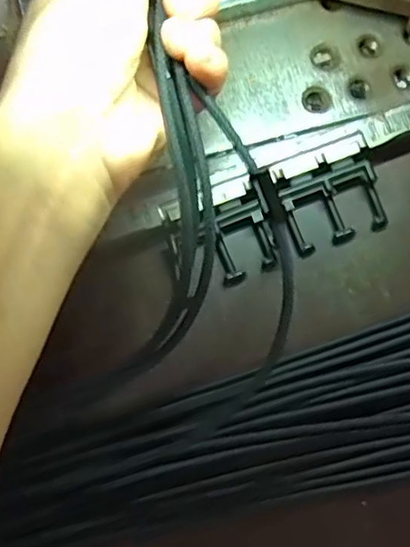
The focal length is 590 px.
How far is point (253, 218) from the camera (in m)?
0.284
